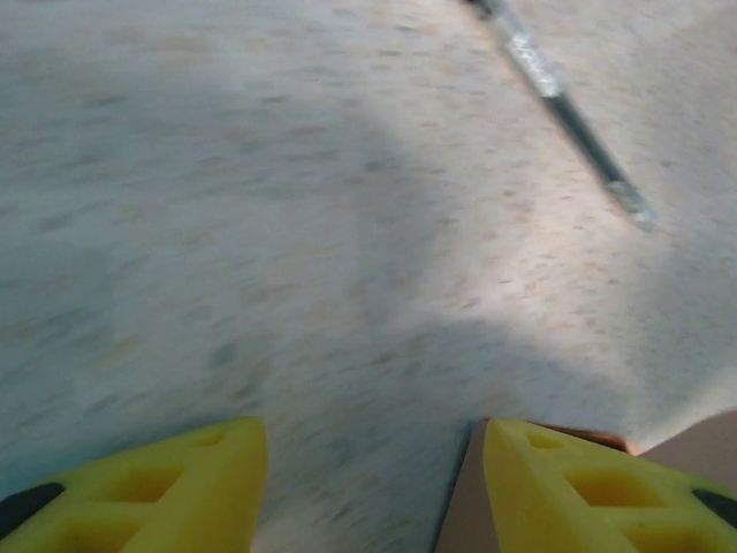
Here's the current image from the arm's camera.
<question>Depth to the surface at (68,454), please. (in centimeters) Roughly is fine. Format: JSON</question>
<answer>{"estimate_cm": 8}</answer>
<question>what depth is the surface at (455,270) at
(in centimeters) Roughly is fine. Format: JSON</question>
<answer>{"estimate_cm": 14}</answer>
<question>From the camera, how far is the surface at (328,195)? (in centimeters) Roughly is fine. Format: JSON</question>
<answer>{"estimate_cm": 11}</answer>
<question>Does the surface at (654,396) appear closer to the camera than the surface at (343,303) in this picture? Format: JSON</question>
<answer>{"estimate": false}</answer>
<question>What's the 3D distance the surface at (328,195) to the surface at (455,270)? (in centimeters) Roughly is fine. Format: JSON</question>
<answer>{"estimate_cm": 5}</answer>
<question>Estimate how far from the lens the surface at (340,453) is. (in centimeters) Roughly is fine. Format: JSON</question>
<answer>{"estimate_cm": 11}</answer>
<question>I want to know how far the surface at (238,364) is from the camera. (in centimeters) Roughly is fine. Format: JSON</question>
<answer>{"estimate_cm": 10}</answer>
